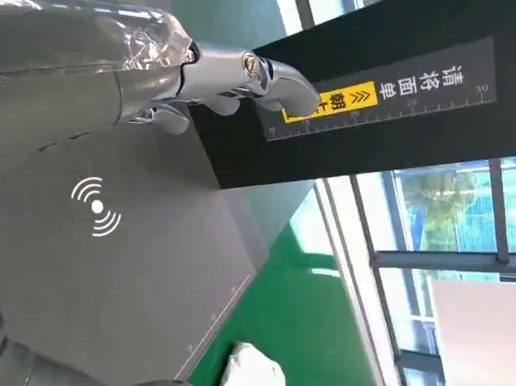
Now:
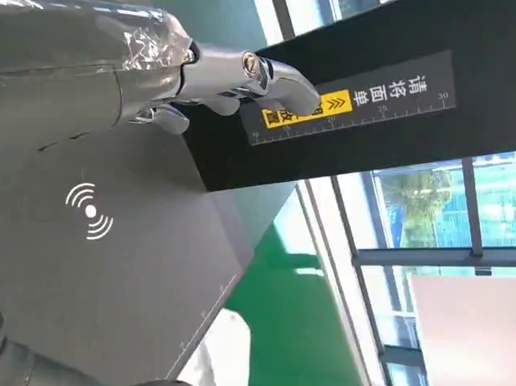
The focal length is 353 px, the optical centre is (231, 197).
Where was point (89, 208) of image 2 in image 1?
[95, 203]
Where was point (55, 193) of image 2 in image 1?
[58, 188]
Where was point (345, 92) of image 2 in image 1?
[370, 84]
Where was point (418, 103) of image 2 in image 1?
[452, 97]
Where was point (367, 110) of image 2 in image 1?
[394, 104]
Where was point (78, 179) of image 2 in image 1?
[84, 174]
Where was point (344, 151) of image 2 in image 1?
[367, 148]
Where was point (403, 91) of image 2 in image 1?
[435, 83]
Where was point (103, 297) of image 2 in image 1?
[109, 297]
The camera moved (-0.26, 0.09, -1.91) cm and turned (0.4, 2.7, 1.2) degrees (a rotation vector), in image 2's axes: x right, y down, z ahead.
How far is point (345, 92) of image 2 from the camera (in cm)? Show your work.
Same point in image 1: (370, 84)
Lens distortion: small
Without the rotation = (370, 84) rotated by (-0.4, -2.7, -1.2) degrees = (349, 86)
Disparity in y = 86 - 92 = -6 px, too small to triangulate
Estimated depth: about 32.0 cm
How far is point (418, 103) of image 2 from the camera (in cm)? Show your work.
Same point in image 1: (452, 97)
Lens distortion: small
Without the rotation = (452, 97) rotated by (-0.4, -2.7, -1.2) degrees = (427, 98)
Disparity in x = 427 - 418 = 9 px, too small to triangulate
Estimated depth: about 29.4 cm
